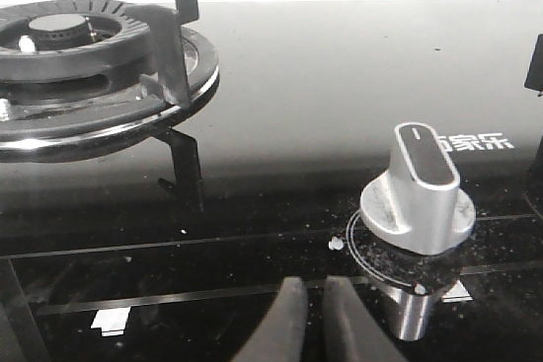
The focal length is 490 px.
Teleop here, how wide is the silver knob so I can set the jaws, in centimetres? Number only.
3.7

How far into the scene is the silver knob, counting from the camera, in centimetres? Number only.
15.8

